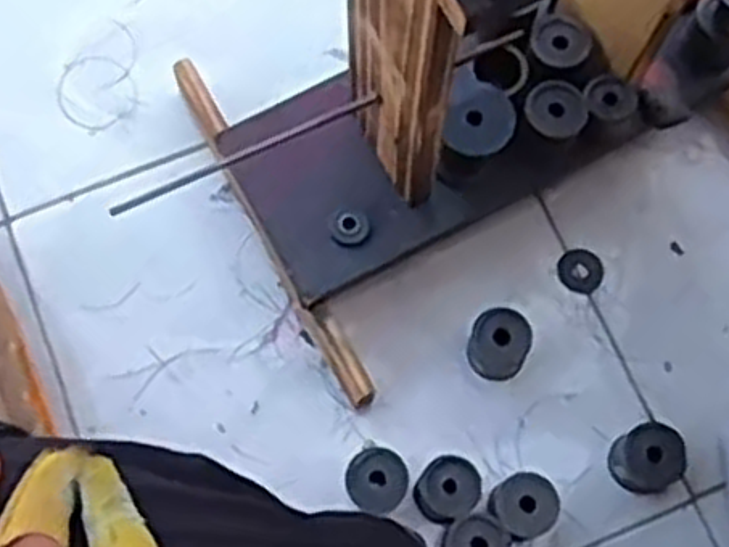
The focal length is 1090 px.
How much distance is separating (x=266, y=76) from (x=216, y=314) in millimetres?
202

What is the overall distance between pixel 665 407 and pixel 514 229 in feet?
0.57

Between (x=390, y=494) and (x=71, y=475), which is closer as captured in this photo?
(x=71, y=475)

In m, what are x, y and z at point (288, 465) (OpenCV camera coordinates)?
(-0.056, 0.141, 0.818)

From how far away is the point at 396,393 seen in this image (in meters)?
0.83

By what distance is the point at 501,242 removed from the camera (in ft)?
2.82

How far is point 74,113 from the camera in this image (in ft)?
2.93

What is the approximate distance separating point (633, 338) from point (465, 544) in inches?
8.26

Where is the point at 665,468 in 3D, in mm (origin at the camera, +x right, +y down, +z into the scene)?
(210, 136, 783)

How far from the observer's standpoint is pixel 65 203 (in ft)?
2.86

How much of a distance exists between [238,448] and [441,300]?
0.625 feet

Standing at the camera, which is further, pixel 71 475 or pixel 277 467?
pixel 277 467

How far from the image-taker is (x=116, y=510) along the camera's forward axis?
47.8 centimetres

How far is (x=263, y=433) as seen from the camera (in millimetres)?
825

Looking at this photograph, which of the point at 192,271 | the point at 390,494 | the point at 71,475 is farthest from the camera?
the point at 192,271

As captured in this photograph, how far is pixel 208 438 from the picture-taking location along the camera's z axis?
82.0cm

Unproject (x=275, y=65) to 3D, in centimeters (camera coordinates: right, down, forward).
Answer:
(-7.4, -17.3, 89.7)

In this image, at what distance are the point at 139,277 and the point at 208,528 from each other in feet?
1.25

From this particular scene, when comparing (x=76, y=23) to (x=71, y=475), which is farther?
(x=76, y=23)

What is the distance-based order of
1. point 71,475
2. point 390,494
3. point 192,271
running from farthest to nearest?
point 192,271
point 390,494
point 71,475

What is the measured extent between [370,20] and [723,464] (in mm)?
424

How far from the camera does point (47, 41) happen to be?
0.91 m

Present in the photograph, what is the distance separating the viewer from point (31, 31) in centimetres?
91.5
